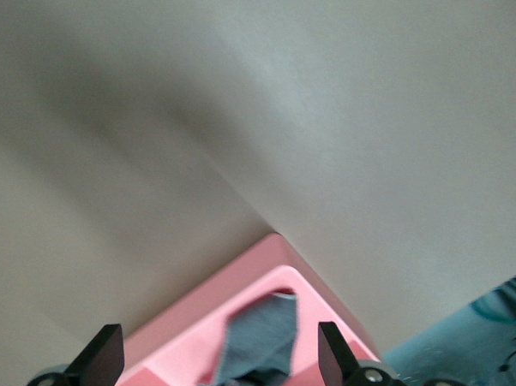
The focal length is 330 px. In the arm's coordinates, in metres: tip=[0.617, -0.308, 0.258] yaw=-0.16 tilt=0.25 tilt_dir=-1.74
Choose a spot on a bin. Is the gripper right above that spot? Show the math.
Bin: pixel (173, 338)
Where the gripper would land: (233, 178)
Gap right in the picture: about -0.068 m
Gap up in the picture: about -0.161 m
Picture right, in the arm's axes = (cos(yaw), sin(yaw)) = (cos(-0.16), sin(-0.16)) = (0.987, -0.159)
Picture up, in the arm's axes = (-sin(yaw), cos(yaw)) = (0.159, 0.987)
Move = gap right * picture right + gap up * picture up = -0.068 * (0.987, -0.159) + (-0.161) * (0.159, 0.987) = (-0.093, -0.148) m
Goal = tip + move = (0.617, -0.308) + (-0.093, -0.148) = (0.524, -0.456) m
Distance to move = sqrt((-0.093)^2 + (-0.148)^2) = 0.175 m
Lined up (within 0.02 m)? 0.175 >= 0.02, so no
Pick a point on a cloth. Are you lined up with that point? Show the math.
Cloth: pixel (259, 341)
Where the gripper would land: (233, 178)
Gap right in the picture: about 0.033 m
Gap up in the picture: about -0.232 m
Picture right, in the arm's axes = (cos(yaw), sin(yaw)) = (cos(-0.16), sin(-0.16)) = (0.987, -0.159)
Picture up, in the arm's axes = (-sin(yaw), cos(yaw)) = (0.159, 0.987)
Move = gap right * picture right + gap up * picture up = 0.033 * (0.987, -0.159) + (-0.232) * (0.159, 0.987) = (-0.004, -0.234) m
Goal = tip + move = (0.617, -0.308) + (-0.004, -0.234) = (0.613, -0.542) m
Distance to move = sqrt((-0.004)^2 + (-0.234)^2) = 0.234 m
Lined up (within 0.02 m)? 0.234 >= 0.02, so no
